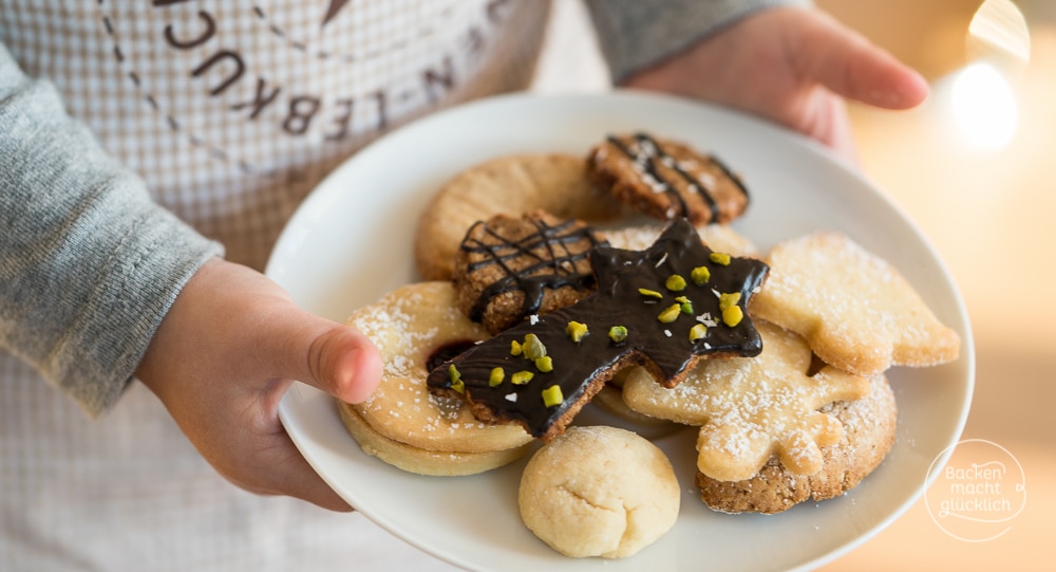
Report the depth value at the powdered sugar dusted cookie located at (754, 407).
0.296m
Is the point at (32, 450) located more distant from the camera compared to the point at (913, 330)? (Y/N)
Y
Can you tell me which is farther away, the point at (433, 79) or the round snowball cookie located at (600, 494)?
the point at (433, 79)
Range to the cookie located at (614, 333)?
0.292m
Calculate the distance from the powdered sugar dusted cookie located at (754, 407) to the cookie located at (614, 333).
0.037m
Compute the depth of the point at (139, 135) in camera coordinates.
0.351m
